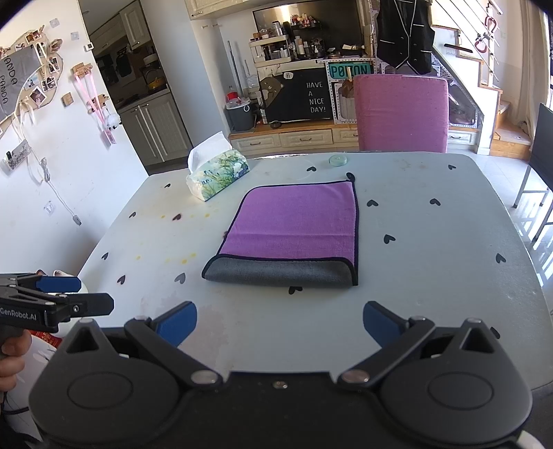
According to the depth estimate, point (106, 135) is 1.04 meters from the camera.
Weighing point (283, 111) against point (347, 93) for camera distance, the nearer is point (347, 93).
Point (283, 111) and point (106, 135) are 1.53 meters apart.
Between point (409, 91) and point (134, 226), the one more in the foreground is point (134, 226).
